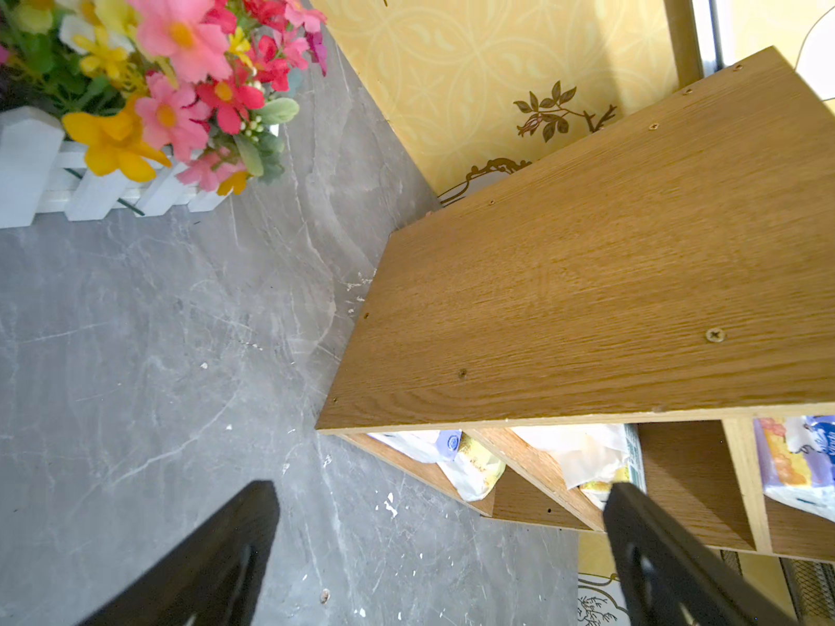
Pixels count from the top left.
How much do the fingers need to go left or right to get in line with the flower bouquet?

11.0 cm left.

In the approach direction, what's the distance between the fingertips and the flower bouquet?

~9.7 cm.

